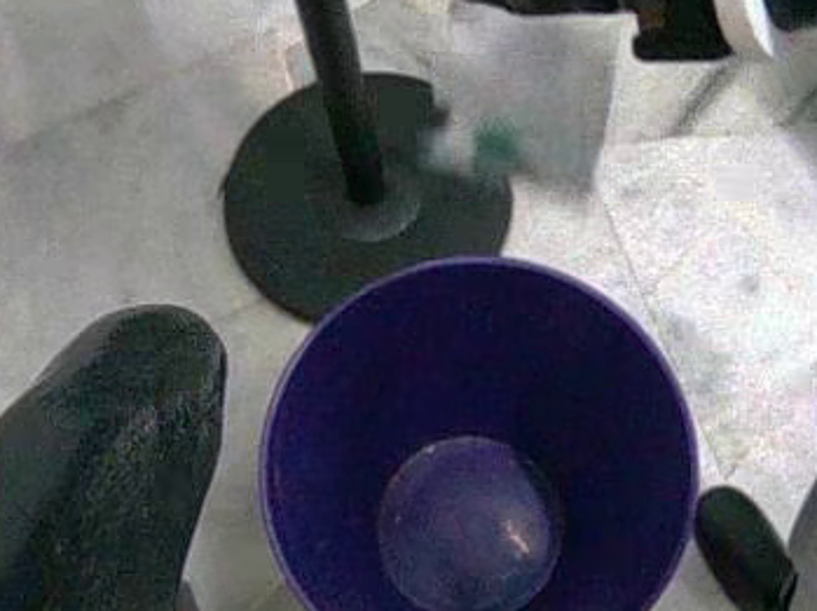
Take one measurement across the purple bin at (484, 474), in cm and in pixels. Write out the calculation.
Actual size ≈ 26.3 cm
Opposite edges: (263, 474), (694, 474)
Apparent size = 694 - 263 = 431 px
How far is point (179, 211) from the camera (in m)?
0.94
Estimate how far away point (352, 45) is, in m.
0.73
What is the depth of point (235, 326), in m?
0.90
